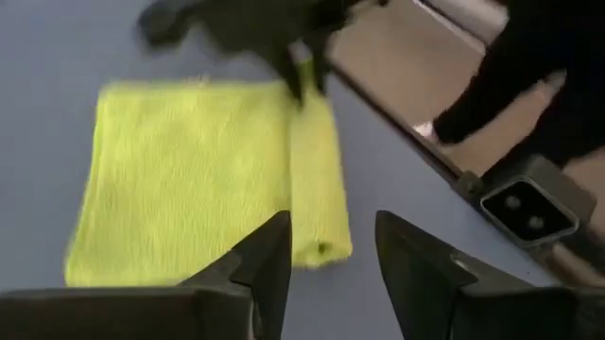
Depth-wise, along the approach, the towel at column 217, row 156 lies in front of the fingers by 12 centimetres.
The lateral shift required before the jaws line up with the towel is 7 centimetres left.
